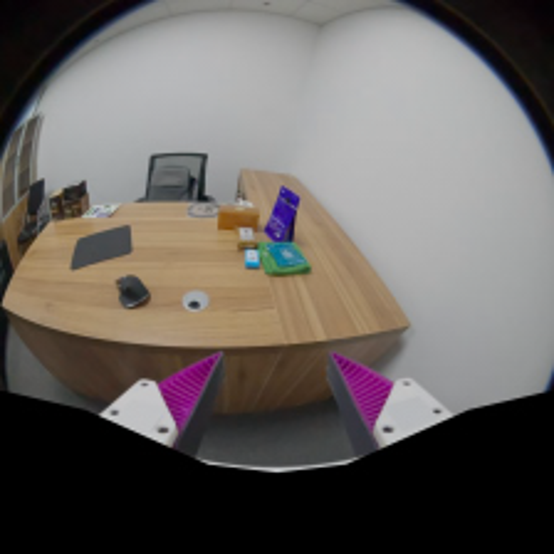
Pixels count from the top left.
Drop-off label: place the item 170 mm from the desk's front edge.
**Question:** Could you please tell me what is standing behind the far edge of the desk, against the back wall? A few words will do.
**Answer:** A black office chair

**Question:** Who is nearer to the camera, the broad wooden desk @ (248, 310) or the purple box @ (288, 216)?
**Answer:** The broad wooden desk.

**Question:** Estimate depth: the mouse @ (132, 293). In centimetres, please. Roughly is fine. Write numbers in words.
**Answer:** Forty-five centimetres.

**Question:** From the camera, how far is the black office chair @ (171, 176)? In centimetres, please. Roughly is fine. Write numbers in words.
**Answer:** One hundred sixteen centimetres.

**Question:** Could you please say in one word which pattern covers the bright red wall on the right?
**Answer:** None; it's plain white

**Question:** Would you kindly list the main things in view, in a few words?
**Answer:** Desk, chair, mouse, dark mat, purple package, green packet, small boxes

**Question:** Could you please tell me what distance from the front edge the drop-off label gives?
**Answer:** The label gives a distance of 170 mm from the desk's front edge.

